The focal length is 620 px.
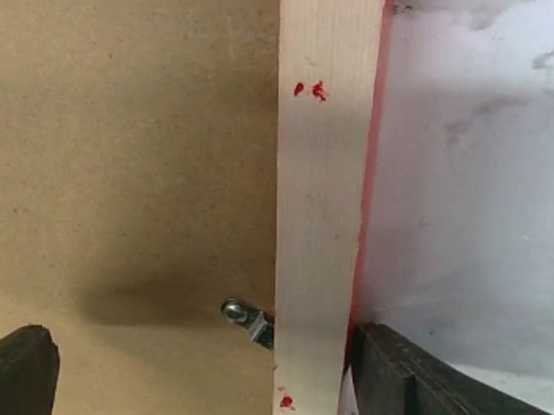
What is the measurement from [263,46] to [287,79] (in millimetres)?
14

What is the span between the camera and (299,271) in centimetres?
12.6

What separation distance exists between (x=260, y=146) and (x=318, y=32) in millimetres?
31

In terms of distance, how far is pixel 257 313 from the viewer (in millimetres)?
149

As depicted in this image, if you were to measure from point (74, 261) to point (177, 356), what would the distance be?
0.122 feet

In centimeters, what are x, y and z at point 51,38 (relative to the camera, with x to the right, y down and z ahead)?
(-4.7, -3.5, 12.7)

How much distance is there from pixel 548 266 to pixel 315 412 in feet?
0.203

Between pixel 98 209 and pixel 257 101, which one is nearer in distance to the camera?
pixel 257 101

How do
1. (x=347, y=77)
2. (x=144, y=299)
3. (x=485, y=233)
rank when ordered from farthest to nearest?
1. (x=144, y=299)
2. (x=485, y=233)
3. (x=347, y=77)

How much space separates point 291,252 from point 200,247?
0.029 m

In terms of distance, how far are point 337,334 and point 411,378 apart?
2.9cm

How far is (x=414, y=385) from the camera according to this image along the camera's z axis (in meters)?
0.104

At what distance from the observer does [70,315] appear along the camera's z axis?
165 mm

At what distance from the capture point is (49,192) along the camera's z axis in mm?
146

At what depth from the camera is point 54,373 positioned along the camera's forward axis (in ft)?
0.462

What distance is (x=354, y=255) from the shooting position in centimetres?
12.2

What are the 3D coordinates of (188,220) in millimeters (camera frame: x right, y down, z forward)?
(-20, 3, 141)

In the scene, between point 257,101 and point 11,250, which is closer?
point 257,101

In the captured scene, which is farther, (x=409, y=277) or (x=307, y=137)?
(x=409, y=277)

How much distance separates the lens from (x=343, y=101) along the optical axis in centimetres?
10.7

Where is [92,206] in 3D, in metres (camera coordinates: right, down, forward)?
(-0.044, 0.000, 0.145)

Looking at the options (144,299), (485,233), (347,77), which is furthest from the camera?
(144,299)

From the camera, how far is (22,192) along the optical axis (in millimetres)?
148
